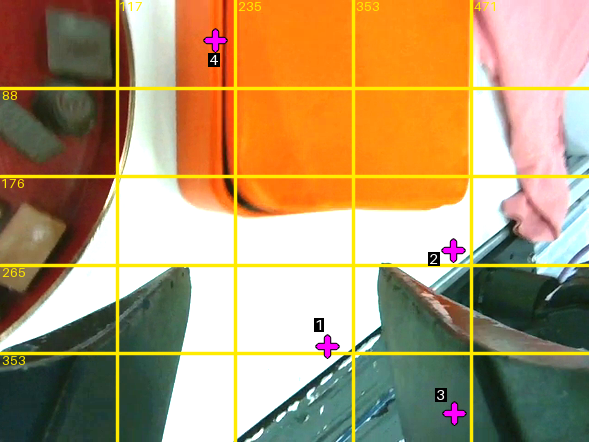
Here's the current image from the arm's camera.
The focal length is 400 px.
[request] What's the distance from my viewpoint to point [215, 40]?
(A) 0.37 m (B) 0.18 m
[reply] B
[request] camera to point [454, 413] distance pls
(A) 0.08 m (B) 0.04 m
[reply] A
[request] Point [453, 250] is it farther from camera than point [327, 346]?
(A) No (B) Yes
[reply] B
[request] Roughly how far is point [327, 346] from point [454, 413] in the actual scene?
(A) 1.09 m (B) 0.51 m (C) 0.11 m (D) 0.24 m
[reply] D
